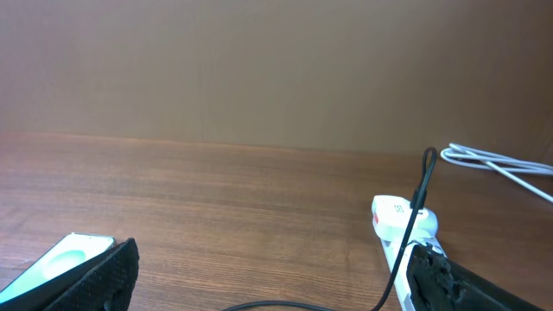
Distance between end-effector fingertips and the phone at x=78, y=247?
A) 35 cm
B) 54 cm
A)
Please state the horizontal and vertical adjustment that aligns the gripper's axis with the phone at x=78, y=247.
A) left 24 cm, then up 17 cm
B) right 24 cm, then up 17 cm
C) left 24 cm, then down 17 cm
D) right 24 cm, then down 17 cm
C)
